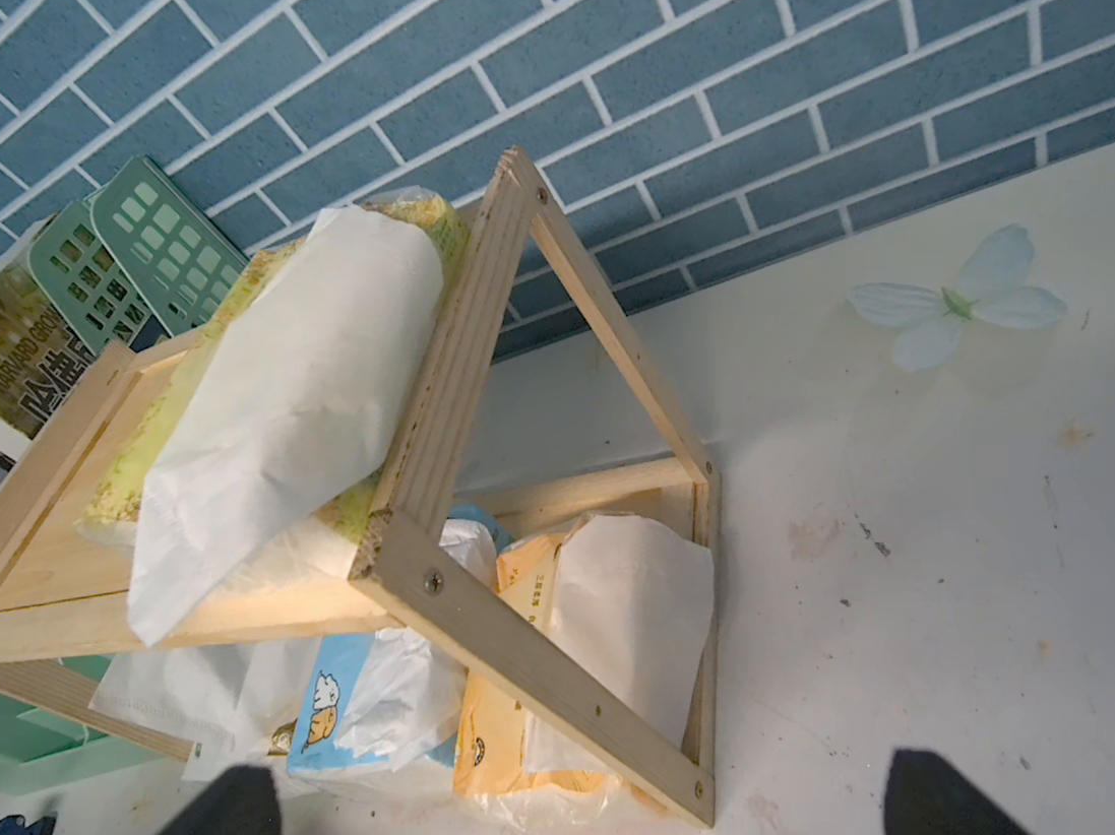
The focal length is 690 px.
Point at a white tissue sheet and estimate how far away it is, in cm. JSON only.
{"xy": [285, 429], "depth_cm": 17.2}
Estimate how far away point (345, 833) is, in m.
0.41
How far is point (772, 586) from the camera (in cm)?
36.8
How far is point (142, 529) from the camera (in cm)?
17.0
